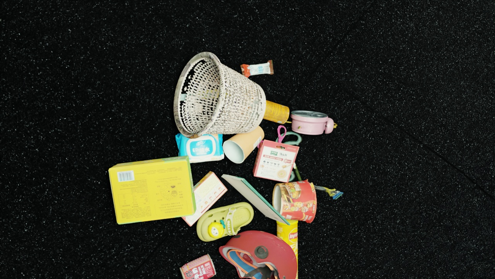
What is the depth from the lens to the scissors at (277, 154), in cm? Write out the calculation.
Edges: (288, 131), (279, 181)
Physical size across the view ≈ 16.5 cm
Apparent size = √((288 - 279)² + (181 - 131)²) = 51 px
Focal length ≈ 350 px
Distance = focal length · physical size / apparent size = 350 · 16.5 / 51 = 113.2 cm
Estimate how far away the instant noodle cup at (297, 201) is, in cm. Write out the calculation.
Edges: (272, 201), (316, 201)
Physical size across the view ≈ 14.1 cm
Apparent size = 316 - 272 = 44 px
Distance = focal length · physical size / apparent size = 350 · 14.1 / 44 = 112.2 cm
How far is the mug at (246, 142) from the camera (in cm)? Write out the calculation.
Edges: (226, 156), (264, 132)
Physical size across the view ≈ 13.5 cm
Apparent size = √((264 - 226)² + (156 - 132)²) = 45 px
Distance = focal length · physical size / apparent size = 350 · 13.5 / 45 = 105.0 cm
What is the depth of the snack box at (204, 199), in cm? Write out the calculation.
Edges: (181, 217), (219, 179)
Physical size across the view ≈ 16.1 cm
Apparent size = √((219 - 181)² + (217 - 179)²) = 54 px
Distance = focal length · physical size / apparent size = 350 · 16.1 / 54 = 104.4 cm
